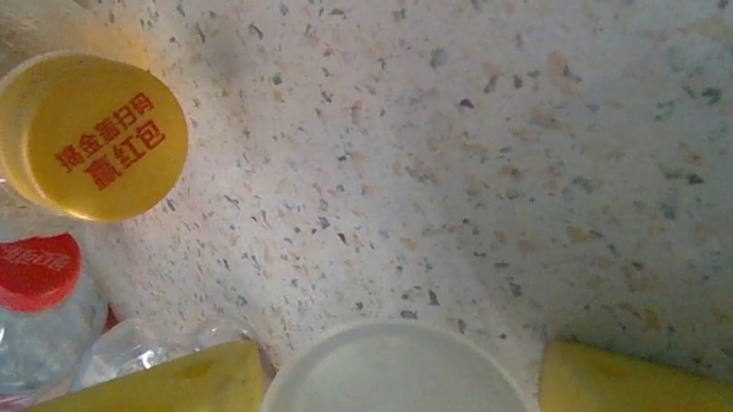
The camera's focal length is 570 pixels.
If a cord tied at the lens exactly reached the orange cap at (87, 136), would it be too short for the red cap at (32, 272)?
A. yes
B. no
A
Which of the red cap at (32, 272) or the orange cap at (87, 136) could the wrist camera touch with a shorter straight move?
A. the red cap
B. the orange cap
B
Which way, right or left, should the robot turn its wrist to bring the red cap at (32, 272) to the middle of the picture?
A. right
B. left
B
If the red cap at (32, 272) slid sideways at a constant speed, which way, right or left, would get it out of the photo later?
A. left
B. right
B
